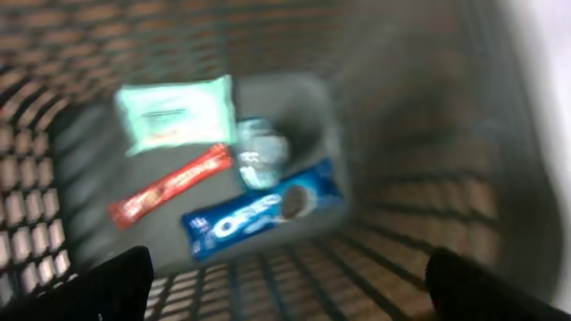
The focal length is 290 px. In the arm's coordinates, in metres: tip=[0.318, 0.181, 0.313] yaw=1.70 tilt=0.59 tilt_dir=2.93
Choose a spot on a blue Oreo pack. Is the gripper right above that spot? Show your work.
Blue Oreo pack: pixel (263, 209)
Spot straight below the gripper: (238, 208)
Error right in the picture: about 0.031 m
Error up in the picture: about -0.002 m
Picture right, in the arm's axes = (cos(yaw), sin(yaw)) = (cos(1.70), sin(1.70)) = (-0.129, 0.992)
Picture up, in the arm's axes = (-sin(yaw), cos(yaw)) = (-0.992, -0.129)
Move = error right * picture right + error up * picture up = 0.031 * (-0.129, 0.992) + (-0.002) * (-0.992, -0.129) = (-0.002, 0.031) m
Goal = tip + move = (0.318, 0.181) + (-0.002, 0.031) = (0.316, 0.212) m
Length of the move = sqrt((-0.002)^2 + 0.031^2) = 0.031 m
Lined up (within 0.02 m)? 0.031 >= 0.02, so no
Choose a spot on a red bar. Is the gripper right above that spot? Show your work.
Red bar: pixel (169, 185)
Spot straight below the gripper: (238, 208)
Error right in the picture: about -0.084 m
Error up in the picture: about 0.028 m
Picture right, in the arm's axes = (cos(yaw), sin(yaw)) = (cos(1.70), sin(1.70)) = (-0.129, 0.992)
Picture up, in the arm's axes = (-sin(yaw), cos(yaw)) = (-0.992, -0.129)
Move = error right * picture right + error up * picture up = -0.084 * (-0.129, 0.992) + 0.028 * (-0.992, -0.129) = (-0.017, -0.087) m
Goal = tip + move = (0.318, 0.181) + (-0.017, -0.087) = (0.301, 0.094) m
Length of the move = sqrt((-0.017)^2 + (-0.087)^2) = 0.089 m
Lined up (within 0.02 m)? 0.089 >= 0.02, so no
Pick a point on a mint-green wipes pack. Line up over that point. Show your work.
Mint-green wipes pack: pixel (176, 115)
Spot straight below the gripper: (238, 208)
Error right in the picture: about -0.077 m
Error up in the picture: about 0.112 m
Picture right, in the arm's axes = (cos(yaw), sin(yaw)) = (cos(1.70), sin(1.70)) = (-0.129, 0.992)
Picture up, in the arm's axes = (-sin(yaw), cos(yaw)) = (-0.992, -0.129)
Move = error right * picture right + error up * picture up = -0.077 * (-0.129, 0.992) + 0.112 * (-0.992, -0.129) = (-0.101, -0.091) m
Goal = tip + move = (0.318, 0.181) + (-0.101, -0.091) = (0.217, 0.090) m
Length of the move = sqrt((-0.101)^2 + (-0.091)^2) = 0.136 m
Lined up before moving (within 0.02 m)? 0.136 >= 0.02, so no
